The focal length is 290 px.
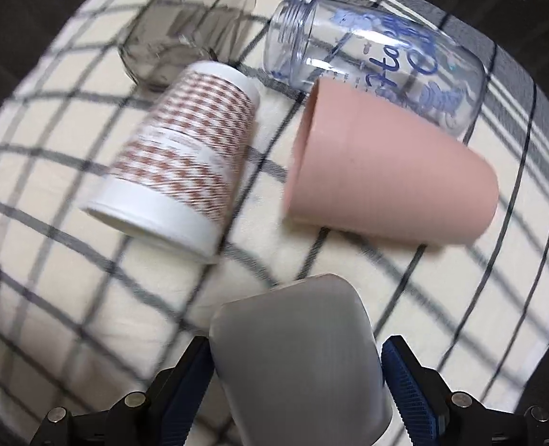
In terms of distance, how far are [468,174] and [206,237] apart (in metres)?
0.124

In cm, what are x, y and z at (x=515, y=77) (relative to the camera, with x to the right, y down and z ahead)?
(24.2, -16.7, 20.0)

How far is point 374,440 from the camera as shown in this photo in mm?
80

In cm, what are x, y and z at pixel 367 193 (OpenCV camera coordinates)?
(3.8, -1.3, 11.6)

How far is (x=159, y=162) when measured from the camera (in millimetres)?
112

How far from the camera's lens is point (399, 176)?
11.3 centimetres

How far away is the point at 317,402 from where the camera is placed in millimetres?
81

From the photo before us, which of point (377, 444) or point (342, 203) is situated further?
point (377, 444)

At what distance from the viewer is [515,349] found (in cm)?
16.2

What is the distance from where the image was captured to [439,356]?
0.162 metres

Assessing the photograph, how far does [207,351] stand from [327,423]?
0.170ft

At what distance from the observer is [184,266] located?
0.168m

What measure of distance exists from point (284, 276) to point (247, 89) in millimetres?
107

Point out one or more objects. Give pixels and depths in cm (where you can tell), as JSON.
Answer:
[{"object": "checked cloth", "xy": [55, 204], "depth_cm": 17.0}, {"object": "clear printed bottle", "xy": [379, 66]}, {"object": "smoky square glass", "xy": [184, 32]}, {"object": "houndstooth paper cup", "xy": [184, 161], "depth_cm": 11.6}, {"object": "pink cup", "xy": [389, 166], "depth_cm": 11.1}]

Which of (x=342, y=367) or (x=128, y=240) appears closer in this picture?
(x=342, y=367)

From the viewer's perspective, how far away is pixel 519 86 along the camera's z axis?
0.650 feet

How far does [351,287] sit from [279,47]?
131mm

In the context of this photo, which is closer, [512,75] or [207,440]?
[207,440]
